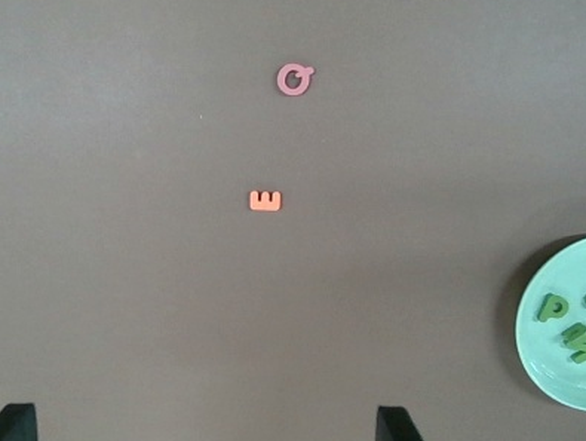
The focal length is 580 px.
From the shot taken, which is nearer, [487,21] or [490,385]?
[487,21]

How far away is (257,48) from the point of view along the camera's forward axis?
594 mm

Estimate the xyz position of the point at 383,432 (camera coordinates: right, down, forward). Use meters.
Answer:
(0.022, 0.052, 0.143)

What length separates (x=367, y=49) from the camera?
60.1cm

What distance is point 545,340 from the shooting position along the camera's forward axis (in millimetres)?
656

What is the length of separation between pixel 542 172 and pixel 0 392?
65.3cm

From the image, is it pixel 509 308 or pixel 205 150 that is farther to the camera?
pixel 509 308

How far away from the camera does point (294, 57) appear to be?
1.960 feet

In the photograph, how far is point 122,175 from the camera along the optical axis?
0.607 metres

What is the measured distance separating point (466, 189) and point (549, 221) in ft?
0.320

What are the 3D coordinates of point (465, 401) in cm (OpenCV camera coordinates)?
(19.4, 20.6, 67.0)

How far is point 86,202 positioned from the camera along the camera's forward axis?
610 mm

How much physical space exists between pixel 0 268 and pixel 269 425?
13.93 inches

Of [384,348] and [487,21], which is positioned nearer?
[487,21]

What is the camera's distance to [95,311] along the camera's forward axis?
2.066ft

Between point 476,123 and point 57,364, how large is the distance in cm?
53.4

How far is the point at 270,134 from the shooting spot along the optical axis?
1.998 ft

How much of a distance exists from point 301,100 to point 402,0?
14.2cm

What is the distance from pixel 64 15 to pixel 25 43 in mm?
51

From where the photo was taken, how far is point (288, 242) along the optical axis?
0.629 m

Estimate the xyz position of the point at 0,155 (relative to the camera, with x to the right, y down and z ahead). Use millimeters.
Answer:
(-316, -71, 596)
